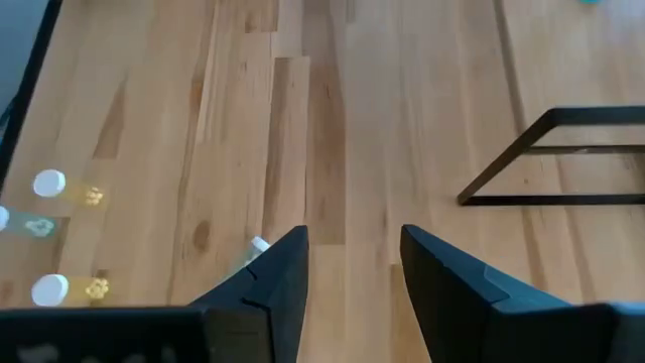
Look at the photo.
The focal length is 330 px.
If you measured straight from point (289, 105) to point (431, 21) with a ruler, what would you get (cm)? About 20.5cm apart.
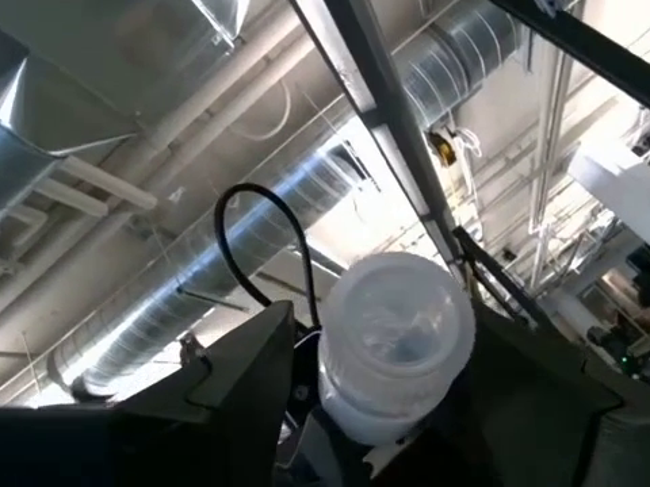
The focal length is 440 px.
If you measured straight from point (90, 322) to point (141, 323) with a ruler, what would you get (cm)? About 31.7cm apart.
